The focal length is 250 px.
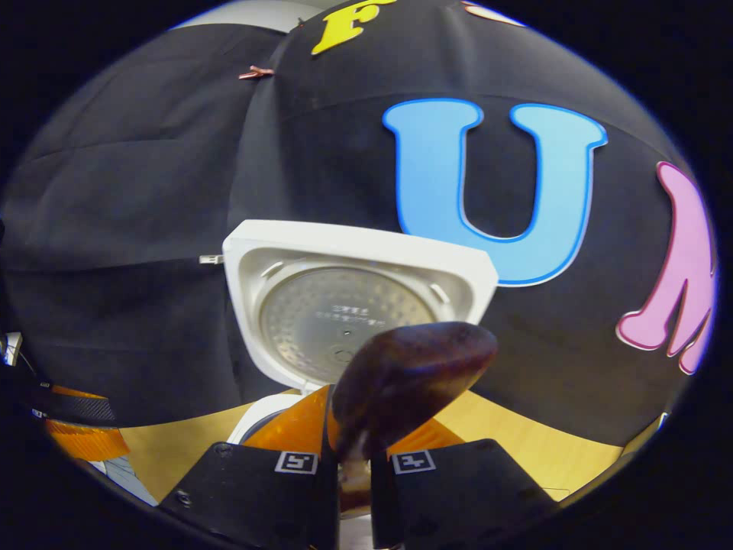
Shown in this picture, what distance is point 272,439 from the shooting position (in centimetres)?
7.4

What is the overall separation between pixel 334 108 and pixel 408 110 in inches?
5.76

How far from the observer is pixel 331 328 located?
197 millimetres

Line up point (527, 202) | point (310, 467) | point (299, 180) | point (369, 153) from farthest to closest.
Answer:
point (299, 180), point (369, 153), point (527, 202), point (310, 467)

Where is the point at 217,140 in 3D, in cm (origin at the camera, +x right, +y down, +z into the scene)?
(-32.8, -35.2, 40.3)

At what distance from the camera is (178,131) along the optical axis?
0.323m

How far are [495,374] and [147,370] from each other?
0.830 meters

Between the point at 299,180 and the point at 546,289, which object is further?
the point at 299,180

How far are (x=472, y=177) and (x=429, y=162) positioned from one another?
0.191ft

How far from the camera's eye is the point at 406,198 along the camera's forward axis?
12.84 inches

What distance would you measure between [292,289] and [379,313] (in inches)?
2.75

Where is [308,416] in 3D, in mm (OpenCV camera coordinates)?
(-26, 76, 96)

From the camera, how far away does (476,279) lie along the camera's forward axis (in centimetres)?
15.5

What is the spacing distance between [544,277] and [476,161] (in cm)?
18.2

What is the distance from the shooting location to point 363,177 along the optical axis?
358mm

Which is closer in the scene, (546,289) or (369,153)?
(546,289)

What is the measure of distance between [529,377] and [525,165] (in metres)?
0.383

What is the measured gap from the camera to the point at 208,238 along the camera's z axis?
17.15 inches

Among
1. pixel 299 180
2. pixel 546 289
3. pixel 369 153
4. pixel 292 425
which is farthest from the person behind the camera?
pixel 299 180

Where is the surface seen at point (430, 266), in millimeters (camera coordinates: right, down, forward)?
(41, -6, 155)

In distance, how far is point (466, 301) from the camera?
16.8cm

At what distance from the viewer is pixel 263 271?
0.569 ft
